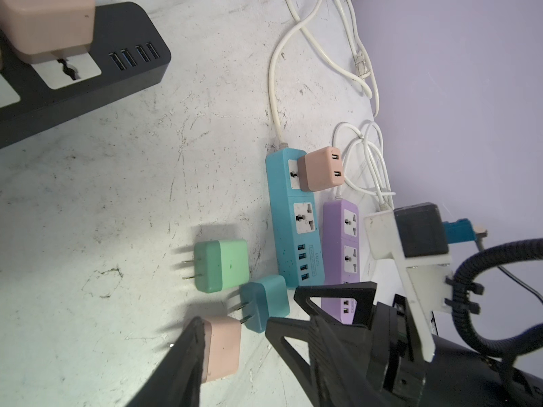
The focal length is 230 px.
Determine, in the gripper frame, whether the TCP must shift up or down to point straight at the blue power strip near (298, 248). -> It's down.
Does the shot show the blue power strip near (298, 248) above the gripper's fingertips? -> Yes.
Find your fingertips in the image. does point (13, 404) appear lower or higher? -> Point (13, 404) is lower in the image.
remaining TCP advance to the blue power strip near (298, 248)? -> Approx. 158 millimeters.
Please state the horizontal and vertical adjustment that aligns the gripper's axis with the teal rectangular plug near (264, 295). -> Go 5 millimeters right and 94 millimeters down.
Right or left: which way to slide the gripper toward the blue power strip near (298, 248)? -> Right, I think.
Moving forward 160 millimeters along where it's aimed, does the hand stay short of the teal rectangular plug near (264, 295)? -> no
